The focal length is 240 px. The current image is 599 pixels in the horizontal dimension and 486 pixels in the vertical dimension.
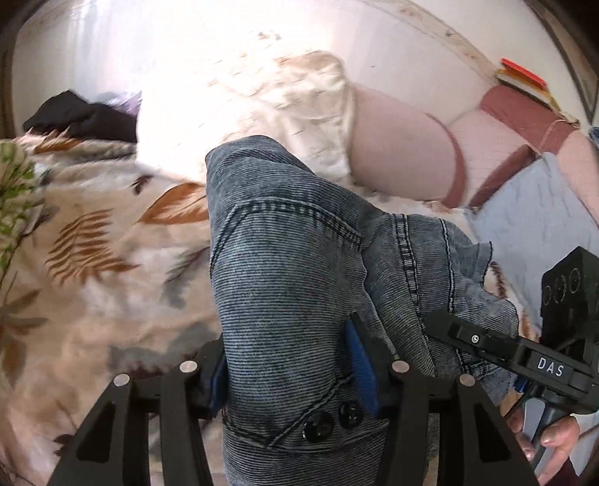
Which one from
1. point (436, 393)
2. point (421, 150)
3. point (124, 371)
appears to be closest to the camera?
point (436, 393)

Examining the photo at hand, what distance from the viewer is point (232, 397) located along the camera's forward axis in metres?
0.074

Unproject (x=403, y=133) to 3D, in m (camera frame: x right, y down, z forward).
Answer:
(0.240, -0.256, 0.470)

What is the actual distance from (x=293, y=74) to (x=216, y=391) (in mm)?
461

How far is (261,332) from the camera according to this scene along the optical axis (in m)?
0.084

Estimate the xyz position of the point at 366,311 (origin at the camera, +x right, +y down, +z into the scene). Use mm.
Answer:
(36, 36, 119)

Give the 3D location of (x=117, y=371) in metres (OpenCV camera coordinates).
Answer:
(-0.163, 0.112, 0.142)

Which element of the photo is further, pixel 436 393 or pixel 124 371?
pixel 124 371

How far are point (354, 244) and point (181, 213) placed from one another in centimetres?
26.0

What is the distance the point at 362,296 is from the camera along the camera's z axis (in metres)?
0.123

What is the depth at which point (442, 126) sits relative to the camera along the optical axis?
567mm

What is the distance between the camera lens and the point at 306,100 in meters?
0.356

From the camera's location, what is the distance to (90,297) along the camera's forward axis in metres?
0.171

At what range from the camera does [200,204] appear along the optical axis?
1.064 feet

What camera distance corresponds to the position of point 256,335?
0.083 meters

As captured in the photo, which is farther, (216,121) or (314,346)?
(216,121)

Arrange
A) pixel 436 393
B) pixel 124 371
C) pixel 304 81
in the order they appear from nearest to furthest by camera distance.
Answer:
pixel 436 393, pixel 124 371, pixel 304 81

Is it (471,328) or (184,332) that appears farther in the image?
(184,332)

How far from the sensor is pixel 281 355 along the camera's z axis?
0.082 m

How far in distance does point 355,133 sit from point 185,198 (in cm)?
34.4

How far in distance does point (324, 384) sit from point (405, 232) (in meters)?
0.119

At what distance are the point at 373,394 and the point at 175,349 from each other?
185mm

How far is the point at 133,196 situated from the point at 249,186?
0.302 m
